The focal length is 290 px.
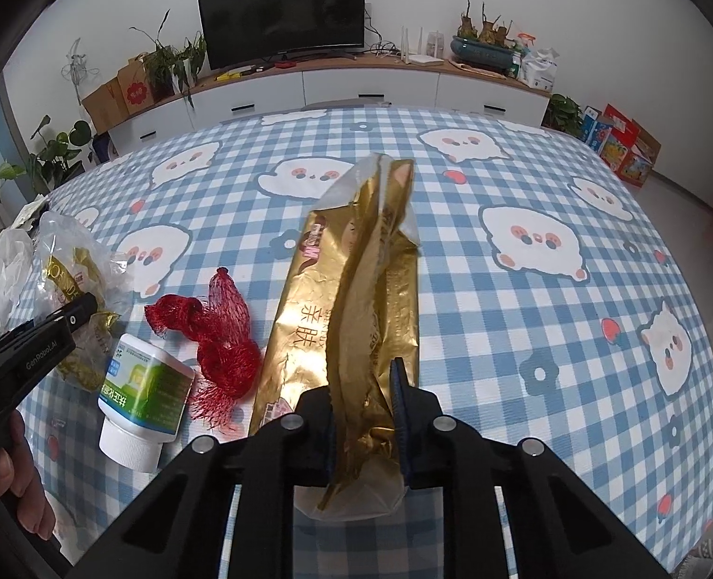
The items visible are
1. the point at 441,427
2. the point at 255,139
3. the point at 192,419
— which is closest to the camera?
the point at 441,427

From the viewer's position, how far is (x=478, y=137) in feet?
0.996

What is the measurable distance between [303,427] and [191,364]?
0.394 feet

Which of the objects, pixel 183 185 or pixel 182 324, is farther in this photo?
pixel 183 185

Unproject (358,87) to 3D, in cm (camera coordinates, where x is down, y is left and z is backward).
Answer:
(-85.0, 0.5, -101.1)

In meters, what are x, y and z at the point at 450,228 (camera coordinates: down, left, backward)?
(-0.047, -0.072, -0.211)

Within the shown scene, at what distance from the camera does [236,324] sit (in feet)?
0.484

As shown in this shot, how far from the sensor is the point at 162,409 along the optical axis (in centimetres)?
11.4

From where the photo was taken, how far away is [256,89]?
98.0 cm

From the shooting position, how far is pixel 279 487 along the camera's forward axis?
0.169 ft

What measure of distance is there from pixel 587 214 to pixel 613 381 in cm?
18.8

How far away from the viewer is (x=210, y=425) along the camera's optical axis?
135mm

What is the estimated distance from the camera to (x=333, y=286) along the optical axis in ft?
0.513

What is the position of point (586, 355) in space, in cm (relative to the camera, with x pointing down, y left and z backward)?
(4.4, -15.6, -14.9)

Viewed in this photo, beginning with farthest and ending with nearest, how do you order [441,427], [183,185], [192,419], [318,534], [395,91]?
1. [395,91]
2. [183,185]
3. [192,419]
4. [318,534]
5. [441,427]

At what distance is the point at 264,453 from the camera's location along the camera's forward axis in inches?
2.43

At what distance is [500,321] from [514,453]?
11.9 centimetres

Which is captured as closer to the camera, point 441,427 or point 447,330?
point 441,427

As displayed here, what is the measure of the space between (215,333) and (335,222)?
0.313 feet

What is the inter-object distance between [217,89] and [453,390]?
1403mm

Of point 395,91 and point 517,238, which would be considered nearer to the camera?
point 517,238

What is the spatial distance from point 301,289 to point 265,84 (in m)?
1.246

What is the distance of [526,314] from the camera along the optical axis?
0.168 meters
